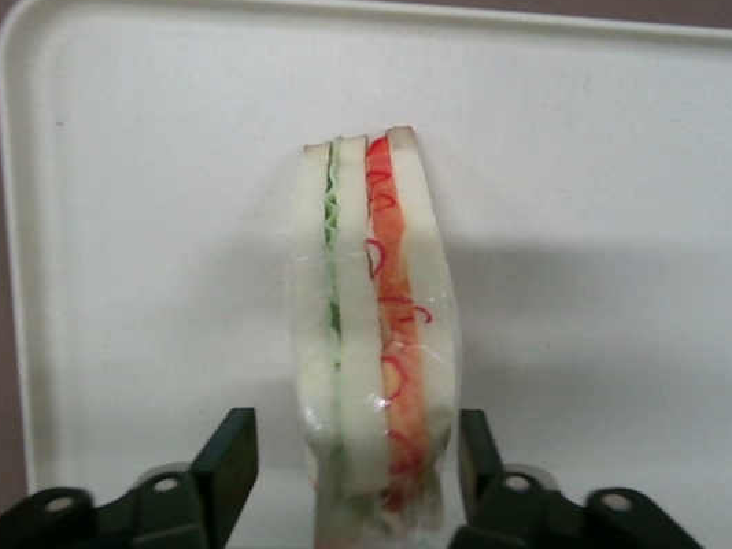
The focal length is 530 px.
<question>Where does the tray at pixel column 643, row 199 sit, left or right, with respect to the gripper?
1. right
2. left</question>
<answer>1</answer>
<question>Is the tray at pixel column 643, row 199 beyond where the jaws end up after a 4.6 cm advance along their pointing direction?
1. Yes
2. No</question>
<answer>1</answer>
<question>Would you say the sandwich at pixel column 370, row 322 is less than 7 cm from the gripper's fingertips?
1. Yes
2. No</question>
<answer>1</answer>
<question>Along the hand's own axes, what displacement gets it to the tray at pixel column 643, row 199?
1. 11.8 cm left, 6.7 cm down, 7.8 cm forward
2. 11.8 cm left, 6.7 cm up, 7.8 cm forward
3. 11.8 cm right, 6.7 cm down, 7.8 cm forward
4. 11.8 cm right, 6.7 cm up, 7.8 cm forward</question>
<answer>4</answer>
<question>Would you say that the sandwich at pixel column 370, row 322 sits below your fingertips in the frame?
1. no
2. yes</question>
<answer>1</answer>
